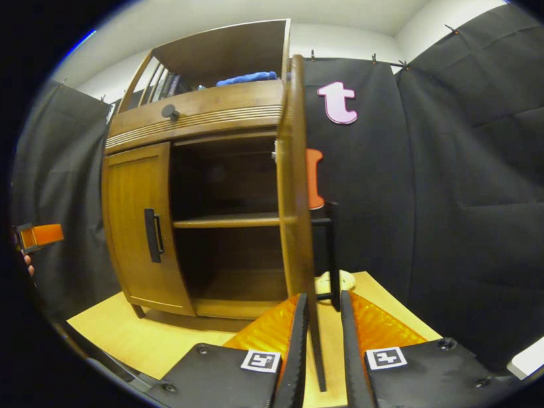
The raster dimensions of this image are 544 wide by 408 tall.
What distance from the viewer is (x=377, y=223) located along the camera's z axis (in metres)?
0.911

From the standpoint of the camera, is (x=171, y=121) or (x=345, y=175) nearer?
(x=171, y=121)

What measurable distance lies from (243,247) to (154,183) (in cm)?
48.3

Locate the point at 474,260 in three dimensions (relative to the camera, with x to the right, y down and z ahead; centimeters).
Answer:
(76.4, 26.2, 50.2)

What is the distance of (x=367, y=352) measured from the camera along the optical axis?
5.7 centimetres

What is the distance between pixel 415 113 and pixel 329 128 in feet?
1.594

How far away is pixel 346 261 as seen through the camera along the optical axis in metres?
0.951

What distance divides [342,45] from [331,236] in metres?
1.439

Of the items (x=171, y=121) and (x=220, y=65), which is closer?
(x=171, y=121)

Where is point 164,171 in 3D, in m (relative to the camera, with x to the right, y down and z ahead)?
(-0.276, -0.087, 0.475)

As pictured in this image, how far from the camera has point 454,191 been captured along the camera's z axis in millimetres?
629

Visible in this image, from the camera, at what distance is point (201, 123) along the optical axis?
0.459 metres

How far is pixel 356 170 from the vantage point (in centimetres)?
91.7

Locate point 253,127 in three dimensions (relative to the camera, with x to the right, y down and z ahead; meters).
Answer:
(-0.048, -0.196, 0.449)

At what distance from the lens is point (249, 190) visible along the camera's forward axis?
2.657 feet

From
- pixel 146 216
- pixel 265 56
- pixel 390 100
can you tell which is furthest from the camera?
pixel 390 100

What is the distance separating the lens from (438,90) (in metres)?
0.638

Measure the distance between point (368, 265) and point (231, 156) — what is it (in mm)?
854

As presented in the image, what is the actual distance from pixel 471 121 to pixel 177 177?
42.82 inches

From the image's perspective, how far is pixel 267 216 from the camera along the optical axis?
1.713 ft

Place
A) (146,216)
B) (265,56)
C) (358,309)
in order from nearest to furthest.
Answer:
(358,309) < (146,216) < (265,56)

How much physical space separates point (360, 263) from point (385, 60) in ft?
4.625
